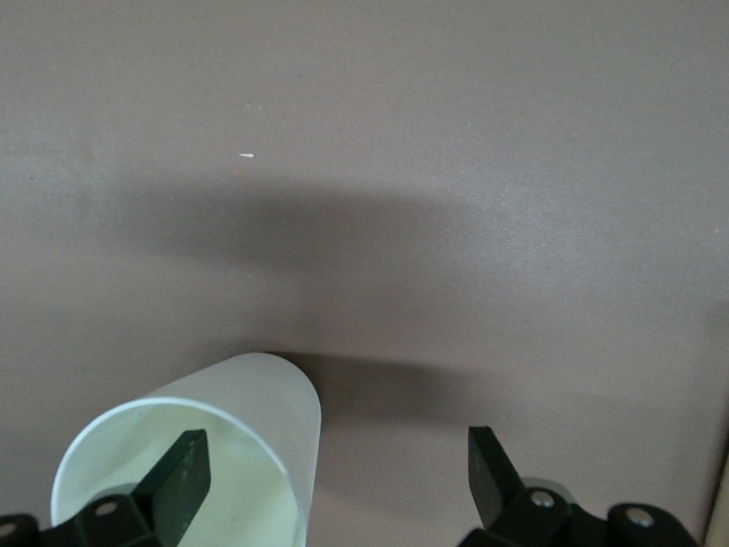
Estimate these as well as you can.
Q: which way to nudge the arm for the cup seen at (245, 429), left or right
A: left
